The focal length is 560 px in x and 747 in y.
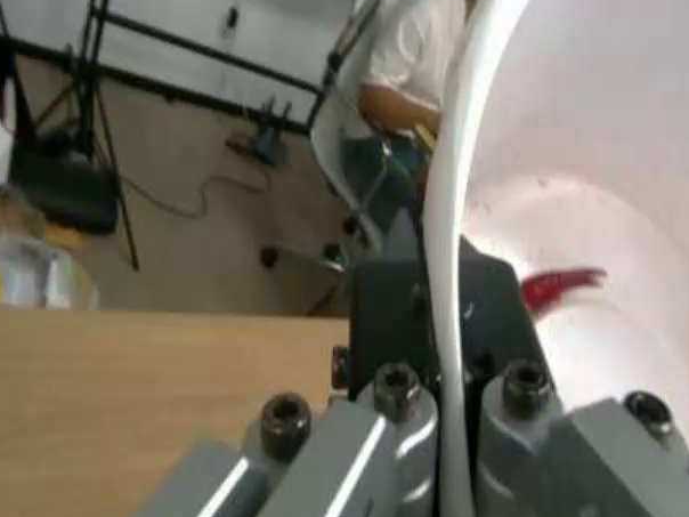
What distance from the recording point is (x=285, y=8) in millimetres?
3121

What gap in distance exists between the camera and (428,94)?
6.456 ft

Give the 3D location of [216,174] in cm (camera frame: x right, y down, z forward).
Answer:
(-64.1, -32.1, 282.9)

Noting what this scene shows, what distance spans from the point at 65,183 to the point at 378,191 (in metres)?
1.096

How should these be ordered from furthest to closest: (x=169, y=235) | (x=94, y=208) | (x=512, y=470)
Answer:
(x=169, y=235) → (x=94, y=208) → (x=512, y=470)

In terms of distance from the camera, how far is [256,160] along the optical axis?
10.211 ft

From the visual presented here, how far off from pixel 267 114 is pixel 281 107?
12.6cm

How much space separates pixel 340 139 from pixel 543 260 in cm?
191.6

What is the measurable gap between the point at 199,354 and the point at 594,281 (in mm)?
563

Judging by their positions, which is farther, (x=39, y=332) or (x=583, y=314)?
(x=39, y=332)

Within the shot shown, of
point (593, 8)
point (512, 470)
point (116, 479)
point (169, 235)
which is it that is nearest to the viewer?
point (512, 470)

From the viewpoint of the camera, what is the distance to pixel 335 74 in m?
2.103

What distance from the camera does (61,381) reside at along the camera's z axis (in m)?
0.586

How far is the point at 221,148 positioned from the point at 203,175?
0.286m

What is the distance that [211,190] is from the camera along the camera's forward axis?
107.03 inches

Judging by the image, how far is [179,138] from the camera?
2879 millimetres

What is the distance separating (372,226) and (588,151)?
1.787m

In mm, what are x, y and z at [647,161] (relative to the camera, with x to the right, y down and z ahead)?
(122, -29, 216)

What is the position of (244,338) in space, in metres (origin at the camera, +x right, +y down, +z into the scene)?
(-0.133, 0.080, 0.758)

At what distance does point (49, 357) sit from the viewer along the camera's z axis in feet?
1.970

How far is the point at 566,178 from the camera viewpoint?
22.1cm

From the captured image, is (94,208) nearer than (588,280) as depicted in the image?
No

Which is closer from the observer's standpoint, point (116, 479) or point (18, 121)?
point (116, 479)
